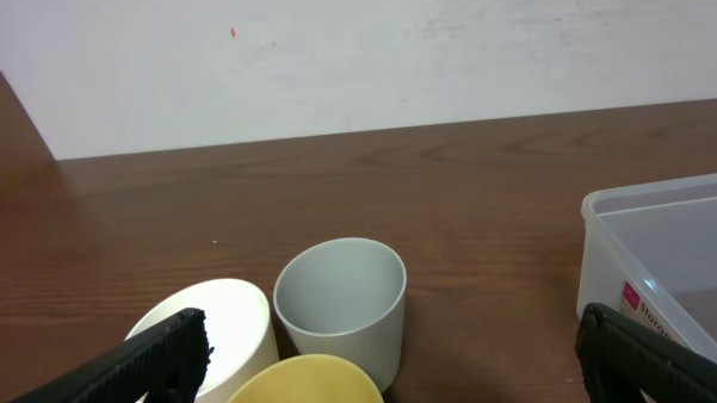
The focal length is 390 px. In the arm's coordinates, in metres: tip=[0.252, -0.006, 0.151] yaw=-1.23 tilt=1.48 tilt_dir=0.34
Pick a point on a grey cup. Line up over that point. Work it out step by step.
Grey cup: at (342, 302)
Where the gripper would land: below the picture
Offset right in the picture ≈ -0.037 m
Offset up in the picture ≈ 0.128 m
Picture right, in the arm's axes = (cos(yaw), sin(yaw)) = (cos(-1.23), sin(-1.23)) = (0.334, -0.942)
Picture up, in the arm's axes = (-sin(yaw), cos(yaw)) = (0.942, 0.334)
Move = offset right × picture right + offset up × picture up = -0.037 × (0.334, -0.942) + 0.128 × (0.942, 0.334) = (0.108, 0.078) m
New position = tip + move = (0.252, -0.006) + (0.108, 0.078) = (0.360, 0.072) m
Length of the move = √(0.108² + 0.078²) = 0.133 m
Lined up to begin with (within 0.02 m)? 0.133 ≥ 0.02, so no
